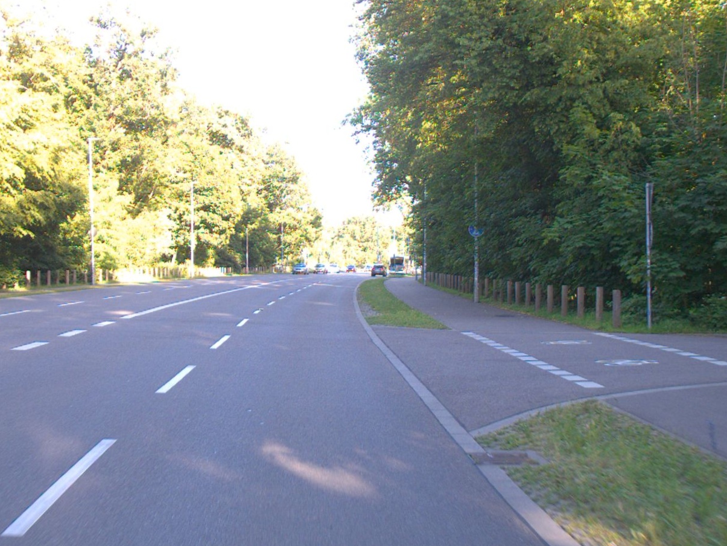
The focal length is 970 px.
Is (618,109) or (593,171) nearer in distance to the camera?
(593,171)

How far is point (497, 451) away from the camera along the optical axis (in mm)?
8290

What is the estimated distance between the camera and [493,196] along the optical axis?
36.0 m

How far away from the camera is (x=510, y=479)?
7256mm

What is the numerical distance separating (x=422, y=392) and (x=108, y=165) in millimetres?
65753

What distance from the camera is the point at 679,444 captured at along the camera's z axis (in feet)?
27.6

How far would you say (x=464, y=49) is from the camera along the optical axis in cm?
2744

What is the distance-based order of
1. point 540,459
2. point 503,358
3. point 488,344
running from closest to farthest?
point 540,459
point 503,358
point 488,344

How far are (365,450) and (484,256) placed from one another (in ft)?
110

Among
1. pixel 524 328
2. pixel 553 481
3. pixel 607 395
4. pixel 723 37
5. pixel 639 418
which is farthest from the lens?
pixel 723 37

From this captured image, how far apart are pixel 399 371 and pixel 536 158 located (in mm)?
21648

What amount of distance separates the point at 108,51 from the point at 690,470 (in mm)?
71890

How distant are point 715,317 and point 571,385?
11.3 m

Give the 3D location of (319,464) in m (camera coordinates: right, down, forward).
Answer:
(-0.35, 1.41, 7.59)

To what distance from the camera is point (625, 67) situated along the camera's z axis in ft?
90.7

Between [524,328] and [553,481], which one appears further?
[524,328]

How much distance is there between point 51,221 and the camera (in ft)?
149

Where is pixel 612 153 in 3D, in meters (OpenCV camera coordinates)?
(6.50, -2.99, 26.07)

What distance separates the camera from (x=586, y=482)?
7068 mm

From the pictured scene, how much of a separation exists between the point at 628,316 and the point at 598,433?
580 inches

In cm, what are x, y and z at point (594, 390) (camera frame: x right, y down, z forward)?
(272, 132, 1178)

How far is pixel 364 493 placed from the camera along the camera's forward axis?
668cm
